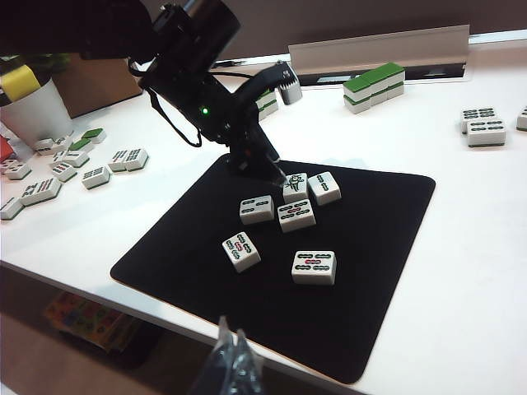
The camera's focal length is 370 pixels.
- The brown cardboard box at pixel column 90, row 85 is where the white tile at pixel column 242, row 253 needs to go. Does it have to move closer to the camera or farther from the camera?
- Farther.
- Horizontally, relative to the brown cardboard box at pixel column 90, row 85, is the white tile left or right in the picture?
- Right.
- Looking at this image, is the white tile too wide for a gripper whose fingers open to 5 centimeters? Reply YES or NO.
- NO.
- in this photo, which way does the white pot at pixel column 37, row 117 have to slide to end up at the white tile: right or left?
- Right.
- If the white pot at pixel column 37, row 117 were pushed to the white tile, would it move closer to the viewer or farther from the viewer?
- Closer.
